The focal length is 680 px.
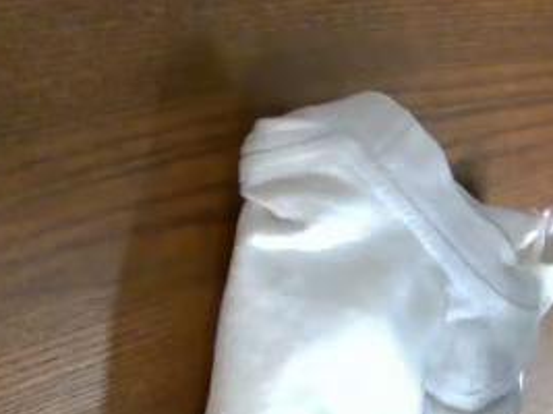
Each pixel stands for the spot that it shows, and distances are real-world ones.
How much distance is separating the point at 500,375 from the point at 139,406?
0.368ft

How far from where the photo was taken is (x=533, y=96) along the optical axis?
30.3 centimetres

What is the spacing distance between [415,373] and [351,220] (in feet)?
0.157

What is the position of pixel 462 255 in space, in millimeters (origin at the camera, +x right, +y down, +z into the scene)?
(53, 15, 204)

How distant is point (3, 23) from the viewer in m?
0.149

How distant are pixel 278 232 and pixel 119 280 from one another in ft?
0.146

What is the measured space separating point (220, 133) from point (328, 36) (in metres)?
0.051

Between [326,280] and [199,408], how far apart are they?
0.058 meters

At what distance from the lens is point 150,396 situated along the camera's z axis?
18.7 cm

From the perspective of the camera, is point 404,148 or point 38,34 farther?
point 404,148

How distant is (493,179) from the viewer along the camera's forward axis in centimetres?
29.1

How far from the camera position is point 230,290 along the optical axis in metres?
0.182

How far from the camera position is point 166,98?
181 mm

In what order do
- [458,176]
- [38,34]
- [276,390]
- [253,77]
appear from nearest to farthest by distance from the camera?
[38,34] < [276,390] < [253,77] < [458,176]

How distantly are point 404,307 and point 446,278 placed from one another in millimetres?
19

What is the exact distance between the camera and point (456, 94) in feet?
0.878

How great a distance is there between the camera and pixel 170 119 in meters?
0.182

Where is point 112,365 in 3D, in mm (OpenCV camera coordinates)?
(-45, 43, 178)

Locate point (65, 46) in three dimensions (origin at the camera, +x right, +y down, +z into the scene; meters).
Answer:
(-0.051, -0.039, 0.160)

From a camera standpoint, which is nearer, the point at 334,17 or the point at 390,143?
the point at 390,143

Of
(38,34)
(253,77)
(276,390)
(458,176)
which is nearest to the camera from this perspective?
(38,34)

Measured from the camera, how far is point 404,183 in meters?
0.193

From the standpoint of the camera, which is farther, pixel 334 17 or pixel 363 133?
pixel 334 17
